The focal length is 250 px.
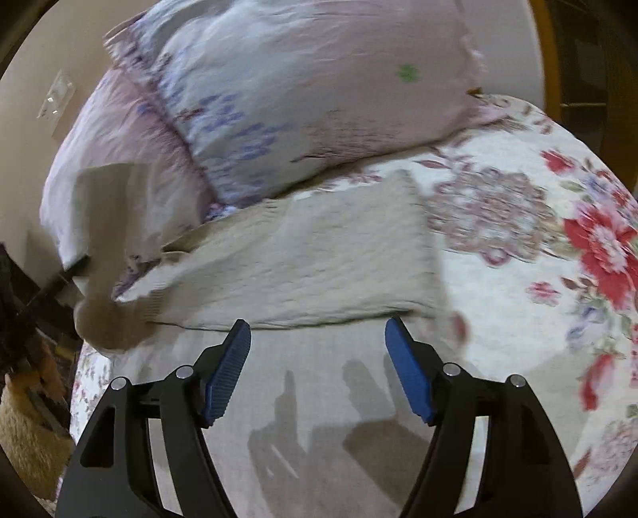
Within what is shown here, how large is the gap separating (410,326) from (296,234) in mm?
168

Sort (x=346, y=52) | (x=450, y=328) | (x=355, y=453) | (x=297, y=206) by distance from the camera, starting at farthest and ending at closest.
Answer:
(x=297, y=206) → (x=346, y=52) → (x=450, y=328) → (x=355, y=453)

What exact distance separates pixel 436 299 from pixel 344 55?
0.272 metres

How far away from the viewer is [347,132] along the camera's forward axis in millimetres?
280

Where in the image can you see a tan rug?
[24,434]

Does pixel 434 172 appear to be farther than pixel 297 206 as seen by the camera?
No

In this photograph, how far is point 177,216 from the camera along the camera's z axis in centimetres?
33.0

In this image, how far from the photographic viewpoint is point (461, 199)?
218mm

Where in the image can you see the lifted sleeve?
[104,239]

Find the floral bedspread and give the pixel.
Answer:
(558,247)

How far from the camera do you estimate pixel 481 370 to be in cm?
12.8

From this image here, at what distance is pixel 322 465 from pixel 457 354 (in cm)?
12.4

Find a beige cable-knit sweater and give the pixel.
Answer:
[303,275]

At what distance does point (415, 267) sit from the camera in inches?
7.82

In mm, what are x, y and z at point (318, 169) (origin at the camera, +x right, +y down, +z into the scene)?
(0, -128, 329)

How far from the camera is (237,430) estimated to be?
0.556 ft

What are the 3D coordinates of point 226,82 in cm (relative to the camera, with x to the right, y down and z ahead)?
(-10.9, -21.2, 22.1)

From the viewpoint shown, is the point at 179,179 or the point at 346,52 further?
the point at 179,179

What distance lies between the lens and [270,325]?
0.222 metres

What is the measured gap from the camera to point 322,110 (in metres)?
0.257

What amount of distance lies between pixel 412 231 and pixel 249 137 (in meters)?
0.226
